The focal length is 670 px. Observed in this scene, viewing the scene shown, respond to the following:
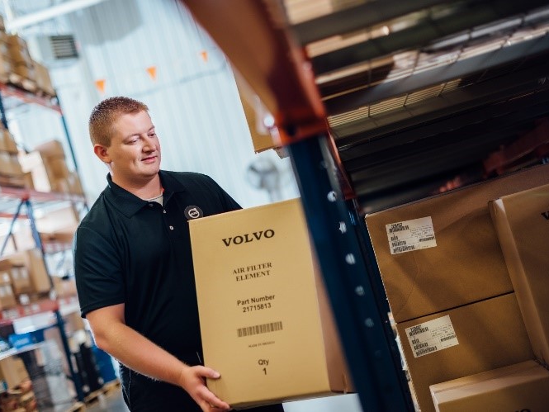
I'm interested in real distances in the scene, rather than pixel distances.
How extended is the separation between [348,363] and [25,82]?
20.3 ft

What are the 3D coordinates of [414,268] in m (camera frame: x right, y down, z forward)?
(0.40, 0.18, 1.90)

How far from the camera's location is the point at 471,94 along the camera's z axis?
1.98 m

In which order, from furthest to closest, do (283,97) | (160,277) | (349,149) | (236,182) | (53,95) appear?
(236,182) → (53,95) → (349,149) → (160,277) → (283,97)

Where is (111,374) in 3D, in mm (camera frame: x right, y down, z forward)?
(-1849, 1915, 7565)

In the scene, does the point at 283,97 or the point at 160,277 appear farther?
the point at 160,277

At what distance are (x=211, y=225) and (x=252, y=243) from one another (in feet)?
0.41

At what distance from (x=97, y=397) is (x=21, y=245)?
5.70 feet

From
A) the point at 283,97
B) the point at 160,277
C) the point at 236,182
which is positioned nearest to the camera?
the point at 283,97

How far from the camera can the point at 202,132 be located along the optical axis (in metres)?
9.26

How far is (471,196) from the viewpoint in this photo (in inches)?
75.5

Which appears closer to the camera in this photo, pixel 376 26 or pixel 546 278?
pixel 376 26

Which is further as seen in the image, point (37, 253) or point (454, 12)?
point (37, 253)

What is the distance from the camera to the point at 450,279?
6.21 feet

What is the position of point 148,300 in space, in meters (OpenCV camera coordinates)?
(-0.39, 0.29, 2.05)

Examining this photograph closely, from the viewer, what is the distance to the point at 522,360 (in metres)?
1.87

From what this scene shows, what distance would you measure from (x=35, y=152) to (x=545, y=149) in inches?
195

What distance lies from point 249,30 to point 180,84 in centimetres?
876

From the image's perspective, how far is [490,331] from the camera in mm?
1887

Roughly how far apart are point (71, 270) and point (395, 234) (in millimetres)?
7277

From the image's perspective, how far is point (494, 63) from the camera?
1.50m

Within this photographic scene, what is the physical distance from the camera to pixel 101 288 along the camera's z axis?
6.43 feet

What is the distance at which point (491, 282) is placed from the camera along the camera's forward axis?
6.19 feet
